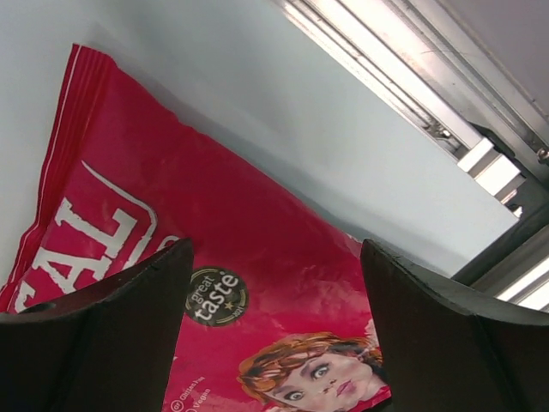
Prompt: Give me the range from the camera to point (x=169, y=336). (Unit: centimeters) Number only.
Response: 11.9

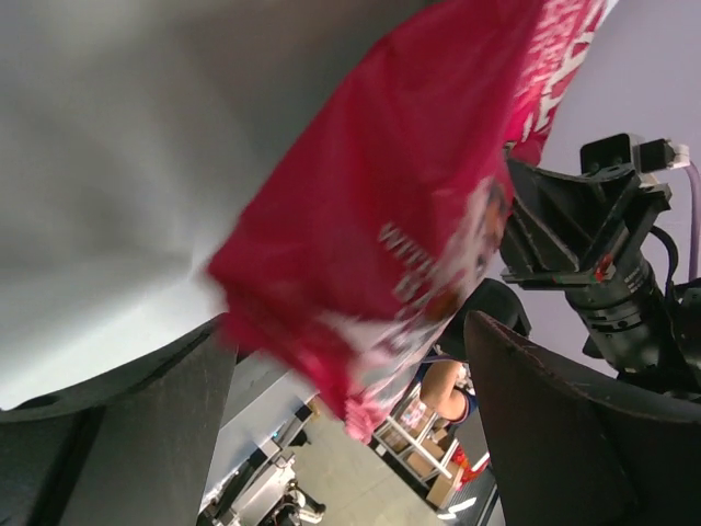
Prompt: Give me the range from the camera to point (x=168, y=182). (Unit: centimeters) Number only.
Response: 11.3

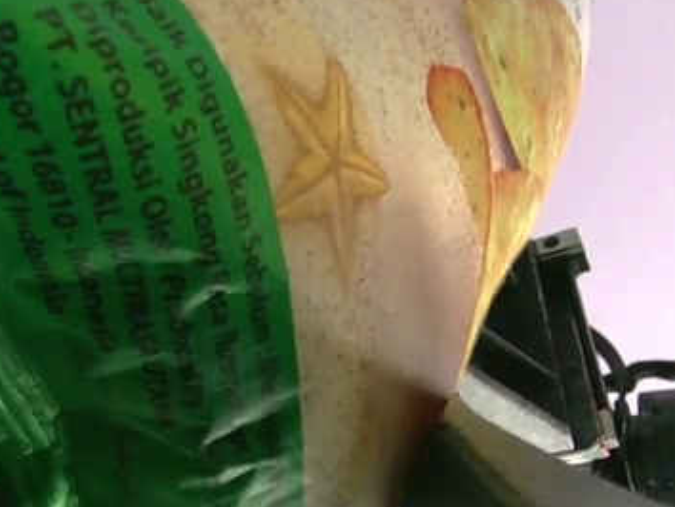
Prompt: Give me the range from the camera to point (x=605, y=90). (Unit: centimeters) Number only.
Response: 65.9

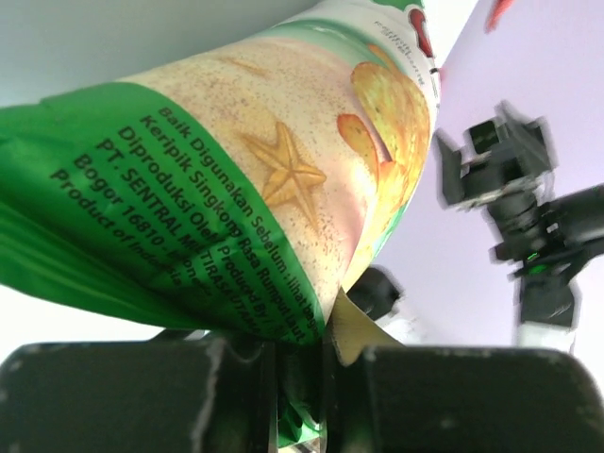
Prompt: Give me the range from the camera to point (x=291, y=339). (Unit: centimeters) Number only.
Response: 8.9

